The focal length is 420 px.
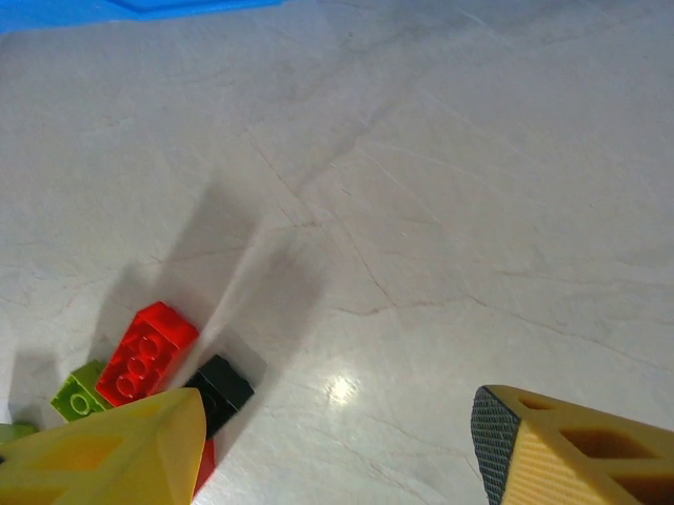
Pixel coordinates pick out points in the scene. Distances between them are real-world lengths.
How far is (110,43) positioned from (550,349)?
271 mm

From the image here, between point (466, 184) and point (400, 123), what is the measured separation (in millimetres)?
40

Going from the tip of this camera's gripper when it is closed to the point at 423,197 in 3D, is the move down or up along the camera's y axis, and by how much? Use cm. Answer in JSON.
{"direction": "up", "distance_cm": 6.1}

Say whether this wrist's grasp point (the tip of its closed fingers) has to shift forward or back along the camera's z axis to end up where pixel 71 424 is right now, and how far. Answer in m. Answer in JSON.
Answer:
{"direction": "back", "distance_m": 0.020}

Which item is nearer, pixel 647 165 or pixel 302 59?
pixel 647 165

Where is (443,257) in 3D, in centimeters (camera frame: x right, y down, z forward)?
(5.3, 0.2, 19.5)

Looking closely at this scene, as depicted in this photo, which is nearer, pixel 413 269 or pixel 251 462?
pixel 413 269

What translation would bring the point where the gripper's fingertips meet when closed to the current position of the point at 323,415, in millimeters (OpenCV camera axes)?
(-6, 55, 137)

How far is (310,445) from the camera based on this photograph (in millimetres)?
237

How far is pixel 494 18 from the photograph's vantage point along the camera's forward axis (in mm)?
170

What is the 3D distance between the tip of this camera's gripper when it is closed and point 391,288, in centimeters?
11.7

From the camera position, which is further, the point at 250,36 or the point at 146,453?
the point at 250,36

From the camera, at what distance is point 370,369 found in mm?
217

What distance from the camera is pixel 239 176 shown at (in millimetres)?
214

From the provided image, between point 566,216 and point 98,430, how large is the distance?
184 millimetres

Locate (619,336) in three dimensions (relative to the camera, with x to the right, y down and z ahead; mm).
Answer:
(128, 37, 182)

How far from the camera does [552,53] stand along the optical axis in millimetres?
167

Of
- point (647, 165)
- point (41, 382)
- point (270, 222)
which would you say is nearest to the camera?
point (647, 165)

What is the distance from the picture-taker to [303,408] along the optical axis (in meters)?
0.233

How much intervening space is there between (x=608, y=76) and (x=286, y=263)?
0.163m

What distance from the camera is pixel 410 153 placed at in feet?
0.622

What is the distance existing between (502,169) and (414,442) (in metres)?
0.146

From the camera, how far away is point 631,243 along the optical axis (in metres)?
0.173

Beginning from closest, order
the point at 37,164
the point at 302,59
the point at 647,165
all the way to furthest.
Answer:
the point at 647,165 → the point at 302,59 → the point at 37,164

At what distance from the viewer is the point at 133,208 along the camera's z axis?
0.235 m

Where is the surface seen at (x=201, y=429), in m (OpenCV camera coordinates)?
(-0.029, 0.040, 0.093)

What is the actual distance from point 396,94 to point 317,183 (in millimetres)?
55
